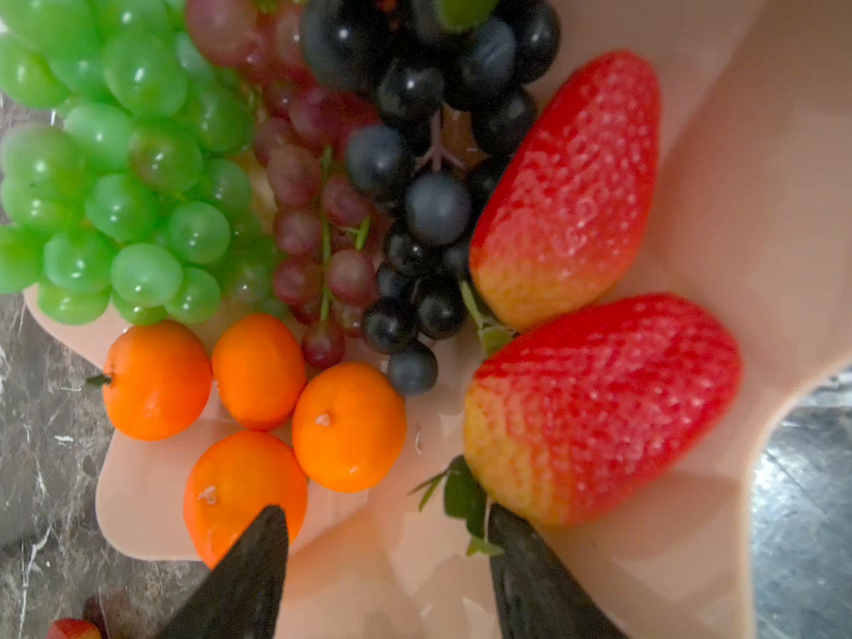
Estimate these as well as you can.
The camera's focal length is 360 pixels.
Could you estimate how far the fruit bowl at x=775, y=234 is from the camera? 6.6cm.
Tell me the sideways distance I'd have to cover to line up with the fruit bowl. Right: 7.2cm.
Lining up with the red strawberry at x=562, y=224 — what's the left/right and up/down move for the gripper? Right: 3.8cm; up: 7.0cm.
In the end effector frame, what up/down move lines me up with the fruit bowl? Up: 7.1cm.
